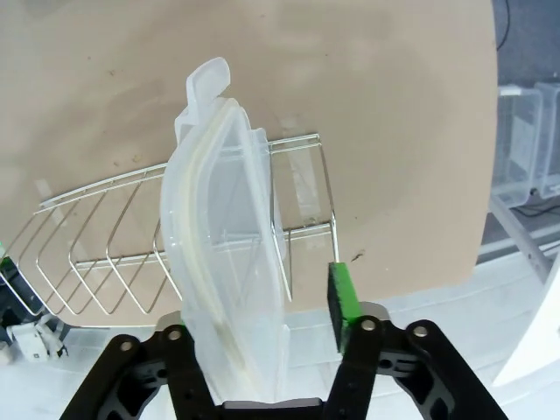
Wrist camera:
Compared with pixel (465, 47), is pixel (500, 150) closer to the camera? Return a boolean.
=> false
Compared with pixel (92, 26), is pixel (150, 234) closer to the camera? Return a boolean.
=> false
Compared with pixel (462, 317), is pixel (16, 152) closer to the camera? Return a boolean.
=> true
